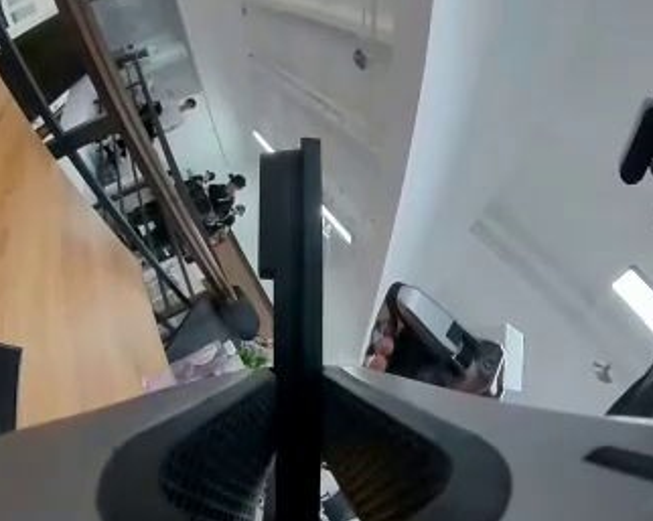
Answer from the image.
<question>Is it the spot at (485, 246) or the spot at (155, 246) that's closer to the camera? Reply in plain English.</question>
<answer>Comparing the spot at (485, 246) with the spot at (155, 246), the nearer to the camera is the spot at (155, 246).</answer>
<question>What's the camera depth reading for the spot at (538, 86) in cm? Reply in plain English.</question>
<answer>The picture puts the spot at (538, 86) at a depth of 175 centimetres.</answer>
<question>Tell me the distance from the camera to the spot at (357, 226). Report lengths in cm. Reply in plain English.</question>
<answer>The camera sees the spot at (357, 226) at a depth of 471 centimetres.</answer>
